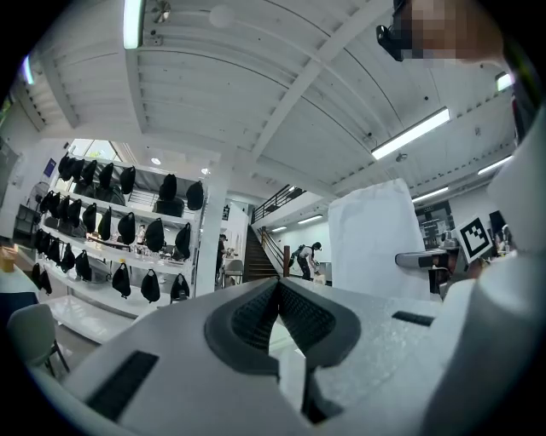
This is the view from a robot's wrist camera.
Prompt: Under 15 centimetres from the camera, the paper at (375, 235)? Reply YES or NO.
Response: NO.

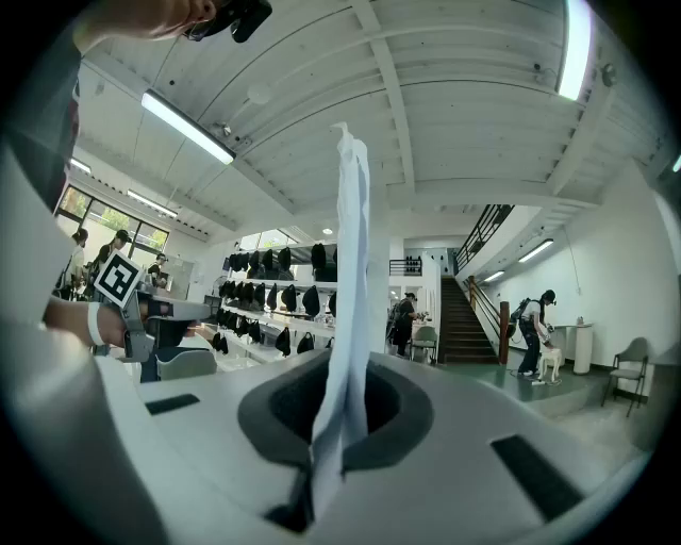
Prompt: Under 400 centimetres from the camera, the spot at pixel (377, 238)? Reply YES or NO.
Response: YES.

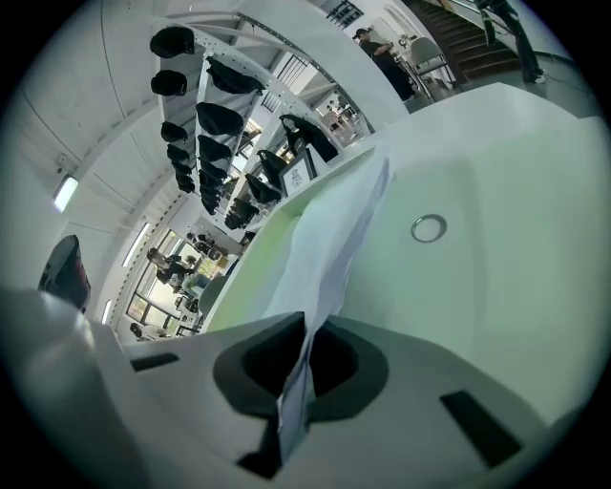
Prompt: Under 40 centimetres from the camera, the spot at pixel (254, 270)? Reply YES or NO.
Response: YES.

